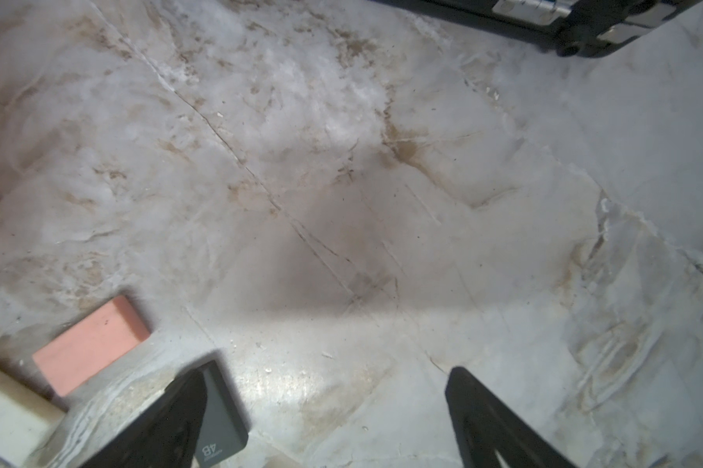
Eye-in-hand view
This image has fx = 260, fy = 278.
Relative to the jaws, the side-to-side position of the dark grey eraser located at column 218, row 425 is 5.6 cm left.
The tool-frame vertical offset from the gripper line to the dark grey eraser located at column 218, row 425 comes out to 5.4 cm down.
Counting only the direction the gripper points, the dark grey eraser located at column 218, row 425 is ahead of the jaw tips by 1.6 cm.
